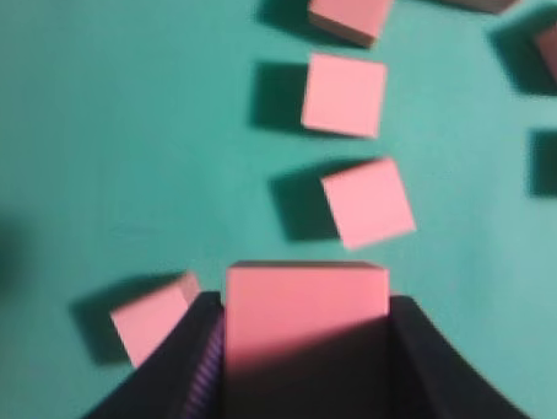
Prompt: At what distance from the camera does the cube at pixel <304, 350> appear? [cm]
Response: roughly 11 centimeters

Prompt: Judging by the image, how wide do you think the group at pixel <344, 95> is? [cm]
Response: roughly 3 centimeters

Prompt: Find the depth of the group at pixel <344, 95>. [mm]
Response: roughly 245 millimeters

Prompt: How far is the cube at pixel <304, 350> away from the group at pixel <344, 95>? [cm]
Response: roughly 15 centimeters

